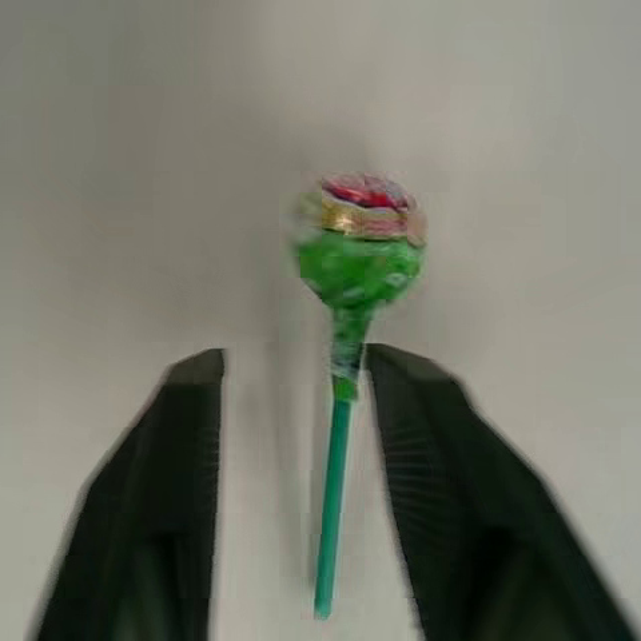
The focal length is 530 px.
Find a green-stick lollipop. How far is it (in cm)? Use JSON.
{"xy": [361, 246], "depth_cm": 9.3}
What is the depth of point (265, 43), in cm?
11.4
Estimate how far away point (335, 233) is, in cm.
9.3
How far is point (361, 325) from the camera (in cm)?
10.1
